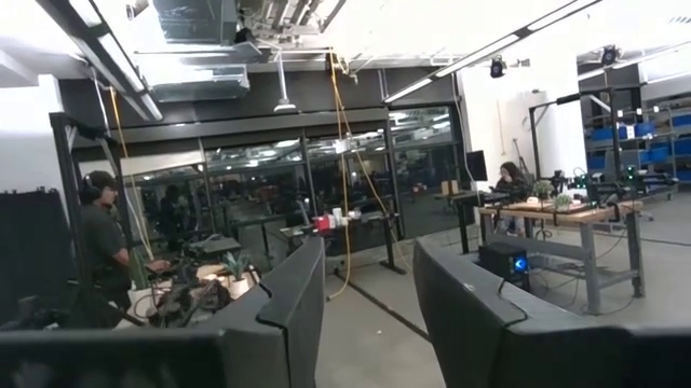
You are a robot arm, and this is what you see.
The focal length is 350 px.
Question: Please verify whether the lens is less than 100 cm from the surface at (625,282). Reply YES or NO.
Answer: NO

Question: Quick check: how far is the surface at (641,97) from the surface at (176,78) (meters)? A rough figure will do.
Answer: roughly 6.44 m

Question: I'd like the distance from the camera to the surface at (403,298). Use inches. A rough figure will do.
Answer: roughly 149 in

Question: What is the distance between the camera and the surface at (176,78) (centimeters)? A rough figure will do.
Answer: roughly 389 cm

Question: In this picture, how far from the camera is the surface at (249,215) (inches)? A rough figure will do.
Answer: roughly 195 in

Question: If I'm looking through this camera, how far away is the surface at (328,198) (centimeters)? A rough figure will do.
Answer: roughly 520 cm

